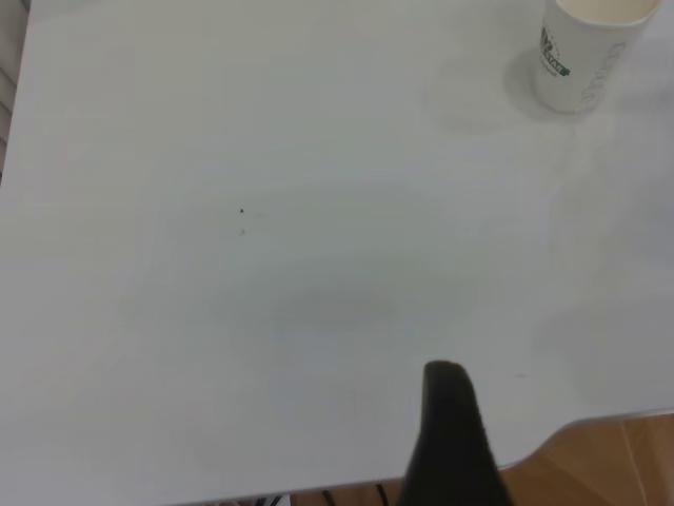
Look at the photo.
- Does the surface at [570, 281] lie beyond 10 inches of the camera?
- Yes
- At what distance from the camera does the wooden floor @ [621, 464] appear (inches)?
- Around 48.0 inches
- how much farther is the surface at [224, 89] compared to the surface at [108, 460]
Use inches.
- Around 5.5 inches
